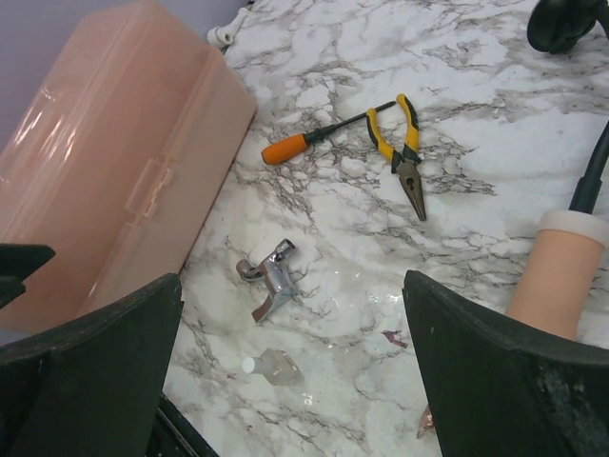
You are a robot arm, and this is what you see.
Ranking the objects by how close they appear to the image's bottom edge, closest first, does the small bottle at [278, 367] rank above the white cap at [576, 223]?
yes
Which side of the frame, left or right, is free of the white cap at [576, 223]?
left
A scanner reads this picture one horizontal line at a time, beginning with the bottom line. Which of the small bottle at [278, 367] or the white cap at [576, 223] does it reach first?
the small bottle
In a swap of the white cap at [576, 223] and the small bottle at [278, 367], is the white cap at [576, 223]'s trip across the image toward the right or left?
left
